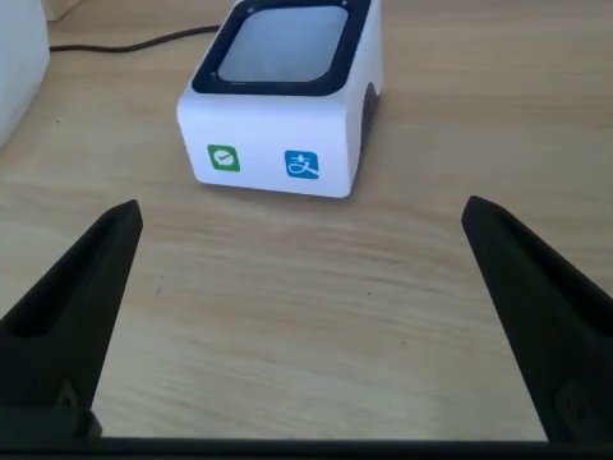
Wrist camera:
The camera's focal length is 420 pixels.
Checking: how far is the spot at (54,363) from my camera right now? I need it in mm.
68 mm

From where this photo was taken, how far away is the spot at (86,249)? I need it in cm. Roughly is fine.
9 cm

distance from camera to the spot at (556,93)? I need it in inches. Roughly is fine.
12 in

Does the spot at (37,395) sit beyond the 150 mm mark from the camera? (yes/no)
No

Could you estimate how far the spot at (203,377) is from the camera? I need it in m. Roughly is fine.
0.17 m

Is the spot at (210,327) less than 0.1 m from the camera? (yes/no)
No

